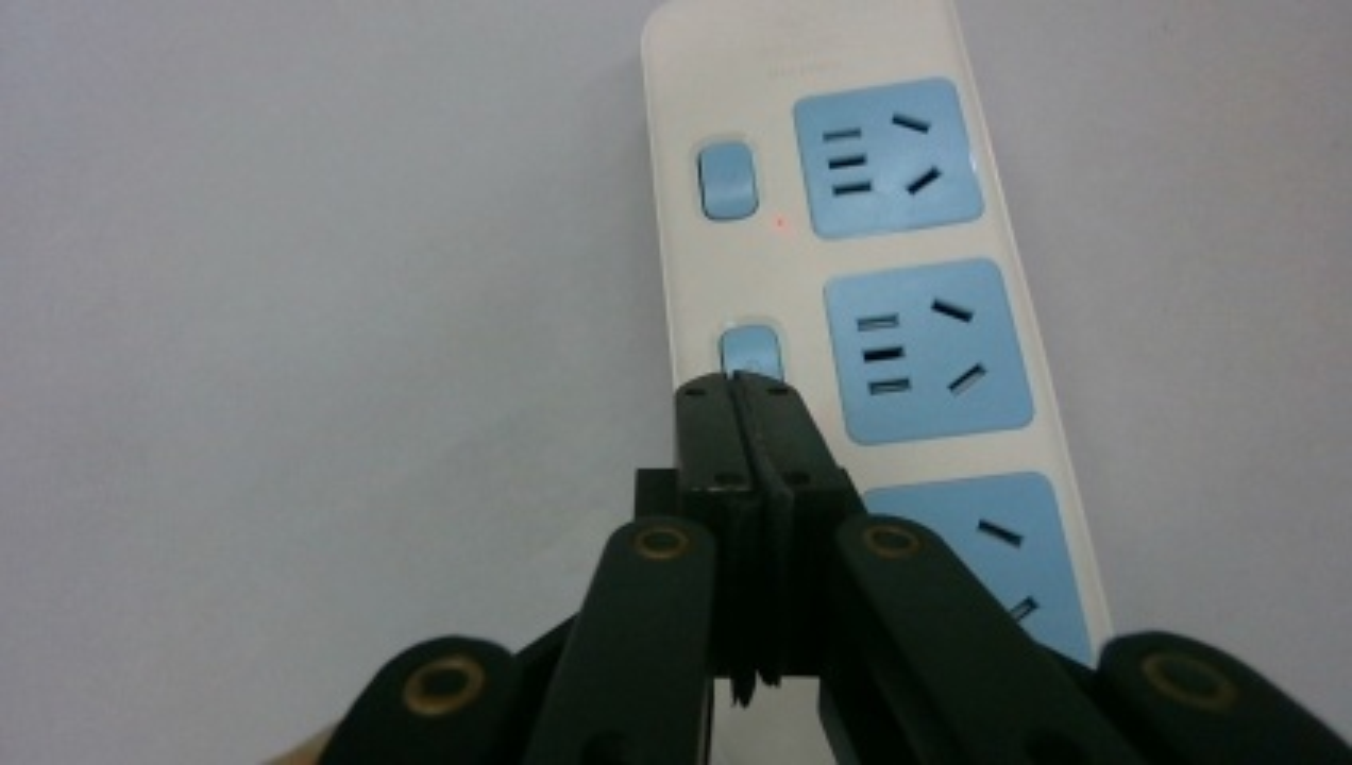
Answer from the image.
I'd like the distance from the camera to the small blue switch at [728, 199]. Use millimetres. 147 millimetres or so.
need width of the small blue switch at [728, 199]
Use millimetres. Probably around 12 millimetres.
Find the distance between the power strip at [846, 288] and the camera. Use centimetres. Roughly 13.9 centimetres.
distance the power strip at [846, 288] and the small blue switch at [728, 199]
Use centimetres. ~3.2 centimetres
